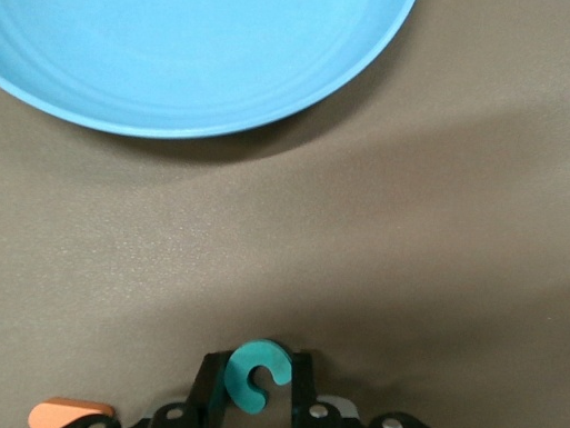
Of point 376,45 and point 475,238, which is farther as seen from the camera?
point 475,238

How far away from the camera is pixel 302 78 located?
16.9 centimetres

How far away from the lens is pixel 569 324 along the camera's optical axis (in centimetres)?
17.2

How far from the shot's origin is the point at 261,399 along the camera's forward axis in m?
0.15

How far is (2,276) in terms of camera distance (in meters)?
0.16

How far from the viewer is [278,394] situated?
15.8cm

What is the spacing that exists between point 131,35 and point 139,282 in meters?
0.10

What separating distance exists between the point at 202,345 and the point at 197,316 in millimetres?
11

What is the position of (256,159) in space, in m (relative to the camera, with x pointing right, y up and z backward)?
(-0.012, 0.022, -0.172)

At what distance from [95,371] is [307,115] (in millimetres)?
127

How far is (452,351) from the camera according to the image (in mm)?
166

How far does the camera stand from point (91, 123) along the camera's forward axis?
0.14 metres

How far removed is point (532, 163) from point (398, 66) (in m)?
0.07

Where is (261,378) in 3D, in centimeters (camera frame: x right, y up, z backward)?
(-0.9, -6.0, -15.7)

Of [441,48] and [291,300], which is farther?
[441,48]

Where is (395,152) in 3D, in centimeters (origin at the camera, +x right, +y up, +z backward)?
(4.5, 2.5, -17.7)

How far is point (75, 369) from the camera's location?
154 millimetres

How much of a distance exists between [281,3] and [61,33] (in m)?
0.09

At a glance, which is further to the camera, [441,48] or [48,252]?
[441,48]

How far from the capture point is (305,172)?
17.3 cm

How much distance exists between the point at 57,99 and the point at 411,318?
0.15m
